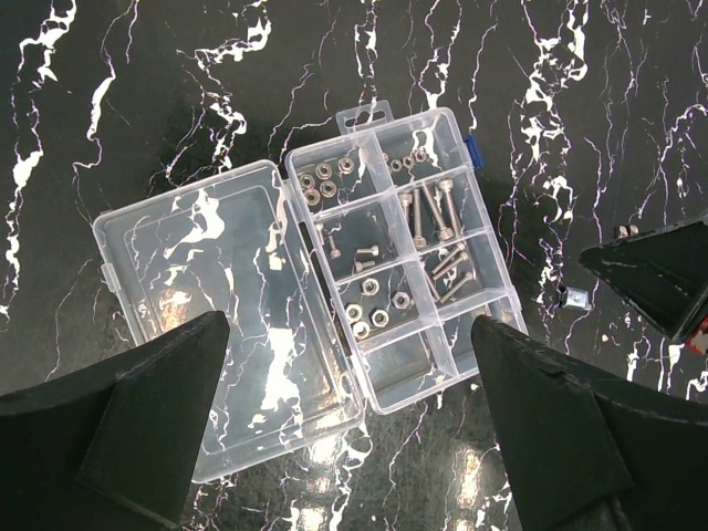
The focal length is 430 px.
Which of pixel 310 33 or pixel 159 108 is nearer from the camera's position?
pixel 159 108

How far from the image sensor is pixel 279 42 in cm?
33.7

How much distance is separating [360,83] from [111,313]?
25.9cm

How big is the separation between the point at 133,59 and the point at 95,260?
15.0cm

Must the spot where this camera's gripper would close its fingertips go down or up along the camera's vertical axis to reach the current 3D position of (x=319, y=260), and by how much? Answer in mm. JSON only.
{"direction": "up", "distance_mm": 26}

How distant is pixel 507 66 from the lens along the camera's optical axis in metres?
0.379

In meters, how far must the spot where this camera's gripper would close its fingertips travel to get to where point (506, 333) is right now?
0.052

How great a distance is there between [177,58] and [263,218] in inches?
5.34

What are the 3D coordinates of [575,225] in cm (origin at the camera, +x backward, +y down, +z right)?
(-38.9, -4.0, 20.0)

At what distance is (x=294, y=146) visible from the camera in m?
0.337

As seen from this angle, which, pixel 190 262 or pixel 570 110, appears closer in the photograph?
pixel 190 262

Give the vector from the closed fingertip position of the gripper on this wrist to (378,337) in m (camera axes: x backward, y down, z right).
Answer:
(-0.182, 0.033, 0.020)

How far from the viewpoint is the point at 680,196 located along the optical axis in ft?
1.363

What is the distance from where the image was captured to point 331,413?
0.337 metres

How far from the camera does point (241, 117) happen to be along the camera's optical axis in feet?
1.079

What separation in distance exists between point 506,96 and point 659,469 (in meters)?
0.376

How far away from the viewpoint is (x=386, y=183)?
31.7cm

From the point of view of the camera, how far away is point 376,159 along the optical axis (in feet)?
1.042

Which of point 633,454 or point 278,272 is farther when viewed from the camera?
point 278,272

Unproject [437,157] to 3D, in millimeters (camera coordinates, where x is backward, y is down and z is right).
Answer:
(-362, -94, 69)

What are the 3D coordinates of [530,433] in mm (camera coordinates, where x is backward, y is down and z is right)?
(-103, 39, 42)

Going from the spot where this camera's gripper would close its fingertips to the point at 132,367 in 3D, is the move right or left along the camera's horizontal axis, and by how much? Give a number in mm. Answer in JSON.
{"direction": "left", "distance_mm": 45}

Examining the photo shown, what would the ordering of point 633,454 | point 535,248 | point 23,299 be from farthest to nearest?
1. point 535,248
2. point 23,299
3. point 633,454

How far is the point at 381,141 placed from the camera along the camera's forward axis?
35.1cm

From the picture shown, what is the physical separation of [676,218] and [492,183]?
0.198 m

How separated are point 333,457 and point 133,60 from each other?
0.335 m

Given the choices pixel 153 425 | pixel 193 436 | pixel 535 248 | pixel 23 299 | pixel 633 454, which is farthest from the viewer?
pixel 535 248
